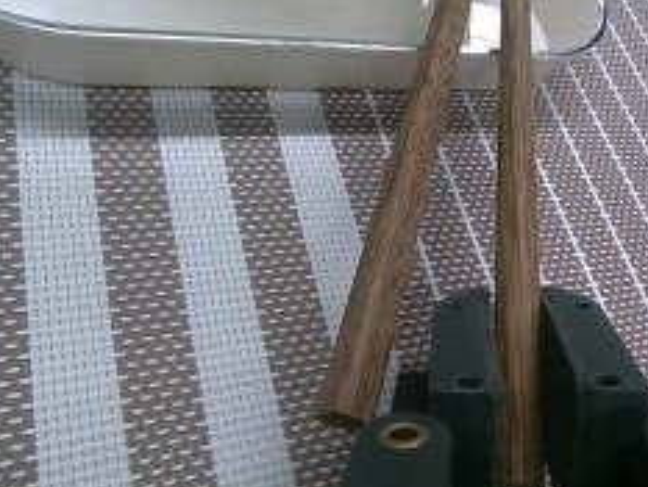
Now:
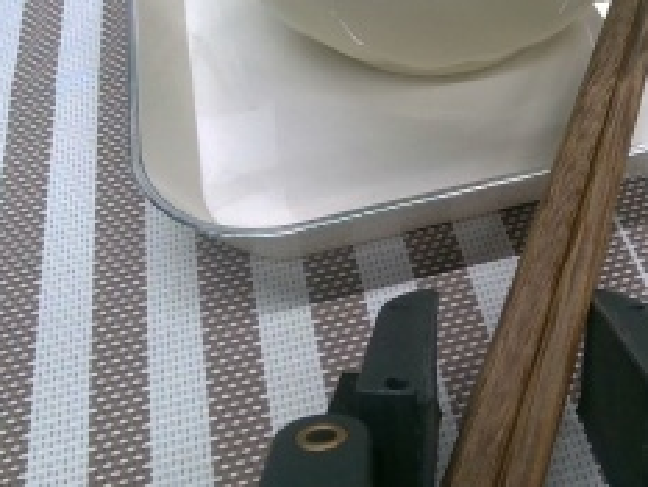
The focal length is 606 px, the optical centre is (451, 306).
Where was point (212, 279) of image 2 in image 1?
out of view
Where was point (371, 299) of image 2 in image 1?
[166, 146]
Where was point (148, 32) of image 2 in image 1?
out of view
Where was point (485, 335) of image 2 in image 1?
[291, 202]
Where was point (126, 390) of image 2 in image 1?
out of view
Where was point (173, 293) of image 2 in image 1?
out of view
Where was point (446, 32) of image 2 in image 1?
out of view
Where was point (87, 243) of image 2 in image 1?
out of view
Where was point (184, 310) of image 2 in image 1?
out of view
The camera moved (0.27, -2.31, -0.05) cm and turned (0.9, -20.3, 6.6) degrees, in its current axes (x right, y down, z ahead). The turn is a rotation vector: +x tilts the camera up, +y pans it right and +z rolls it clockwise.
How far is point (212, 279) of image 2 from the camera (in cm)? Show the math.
Same point in image 1: out of view, so can't triangulate
Estimated depth ≈ 13.1 cm
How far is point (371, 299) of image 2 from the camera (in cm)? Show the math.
Same point in image 1: (166, 146)
Lens distortion: small
Without the rotation = (166, 146) rotated by (-0.9, 20.3, -6.6) degrees = (385, 190)
Shift in y = 190 - 299 = -109 px
Pixels from centre = 190 - 306 = -116 px
Depth = (focal length * move down - pixels from centre * move ahead) / shift = (606 * (-2.31) - (-116) * (-0.05)) / (-109) = (-1399.86 - 5.8) / (-109) = -1405.66 / (-109) = 12.9 cm
